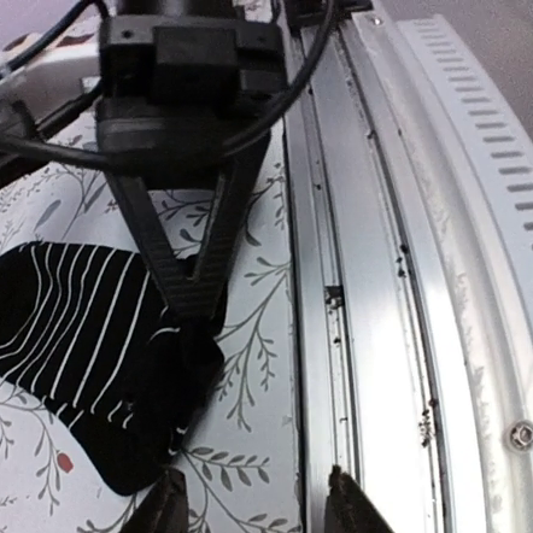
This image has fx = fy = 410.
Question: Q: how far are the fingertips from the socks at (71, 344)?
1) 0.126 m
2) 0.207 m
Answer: 1

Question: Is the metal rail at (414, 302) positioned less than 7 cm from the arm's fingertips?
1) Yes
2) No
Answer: 2

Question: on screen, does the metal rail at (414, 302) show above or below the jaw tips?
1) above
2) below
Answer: 1

